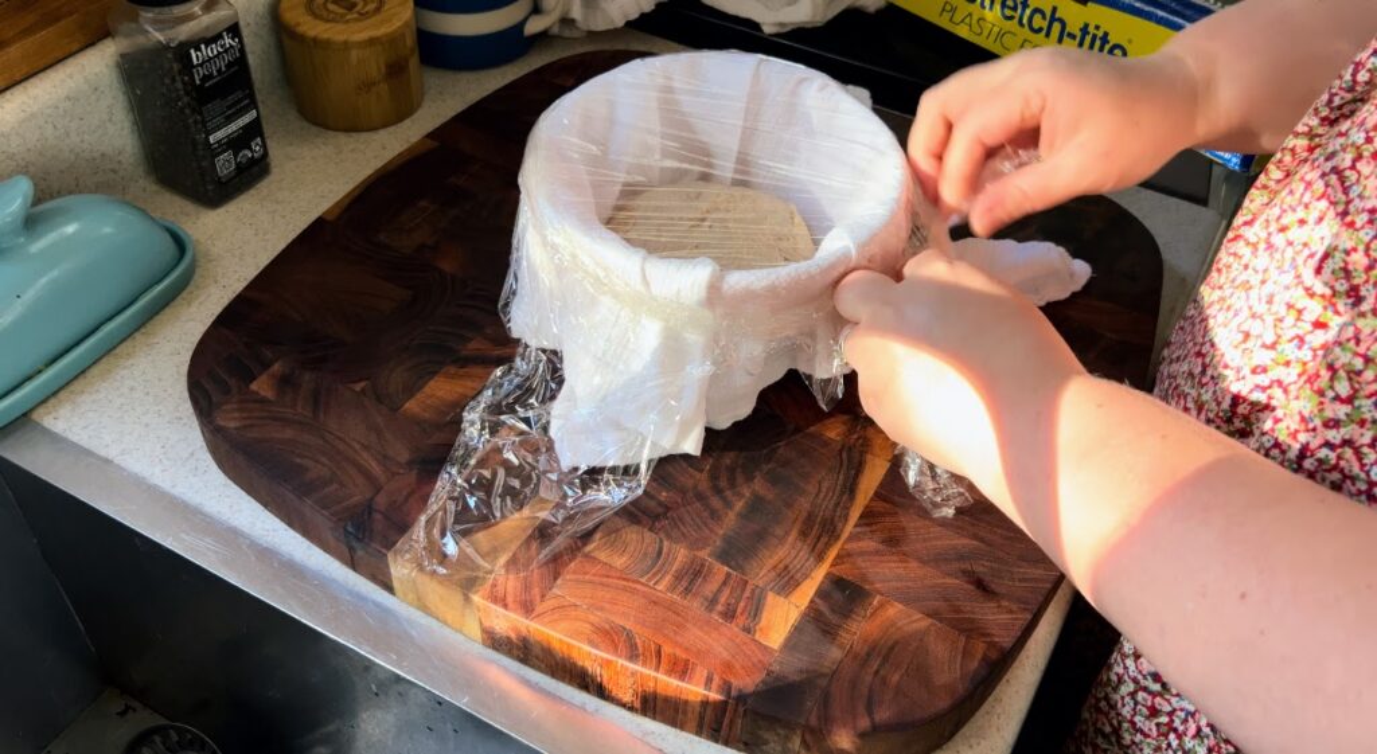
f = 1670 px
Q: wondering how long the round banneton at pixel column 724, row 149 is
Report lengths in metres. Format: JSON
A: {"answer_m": 0.214}
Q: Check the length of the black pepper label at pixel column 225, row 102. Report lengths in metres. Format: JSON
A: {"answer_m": 0.081}
